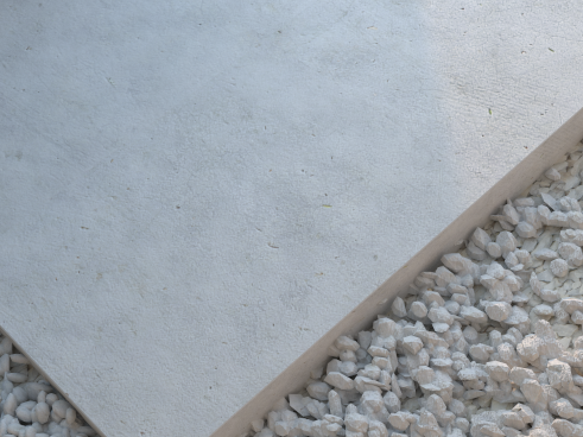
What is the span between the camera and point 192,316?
2253mm

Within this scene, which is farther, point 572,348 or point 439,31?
point 439,31

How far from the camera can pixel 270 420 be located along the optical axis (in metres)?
2.15

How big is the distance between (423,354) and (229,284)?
45 cm

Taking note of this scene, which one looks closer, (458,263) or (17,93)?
(458,263)

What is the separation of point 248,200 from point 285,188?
9cm

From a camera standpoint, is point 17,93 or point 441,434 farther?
point 17,93

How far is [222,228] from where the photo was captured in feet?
7.84

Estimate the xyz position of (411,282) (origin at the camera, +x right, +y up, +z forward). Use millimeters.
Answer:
(266, -141, 2309)

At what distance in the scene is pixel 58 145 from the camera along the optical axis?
2646mm

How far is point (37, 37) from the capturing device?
2.91 meters

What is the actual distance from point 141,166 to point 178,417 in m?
0.70

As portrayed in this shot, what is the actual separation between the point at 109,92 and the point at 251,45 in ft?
1.24

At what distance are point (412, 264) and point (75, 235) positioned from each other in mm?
784

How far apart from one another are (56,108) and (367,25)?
818mm

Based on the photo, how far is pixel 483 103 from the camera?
98.2 inches

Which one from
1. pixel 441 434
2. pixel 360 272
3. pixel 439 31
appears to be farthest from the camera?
pixel 439 31

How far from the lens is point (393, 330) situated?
2.20m

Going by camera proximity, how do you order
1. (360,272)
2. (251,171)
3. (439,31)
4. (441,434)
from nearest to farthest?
1. (441,434)
2. (360,272)
3. (251,171)
4. (439,31)

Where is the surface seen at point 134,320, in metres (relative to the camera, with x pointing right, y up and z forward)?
(-0.34, -0.22, 2.28)

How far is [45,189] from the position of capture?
2560mm

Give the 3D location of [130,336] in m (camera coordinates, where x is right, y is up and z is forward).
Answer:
(-0.34, -0.25, 2.25)

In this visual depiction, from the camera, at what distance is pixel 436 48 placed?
2637 millimetres
